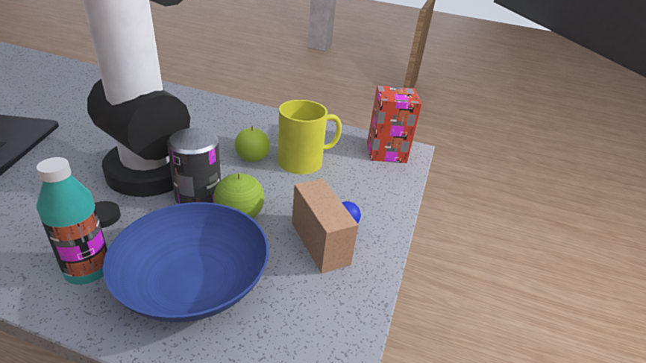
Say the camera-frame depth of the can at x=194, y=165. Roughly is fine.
615 millimeters
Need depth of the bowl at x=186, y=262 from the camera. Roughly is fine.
572 millimeters
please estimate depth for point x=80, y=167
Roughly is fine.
730 millimeters
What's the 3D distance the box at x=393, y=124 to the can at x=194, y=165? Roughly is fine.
371 millimeters
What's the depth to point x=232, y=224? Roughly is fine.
600 millimeters
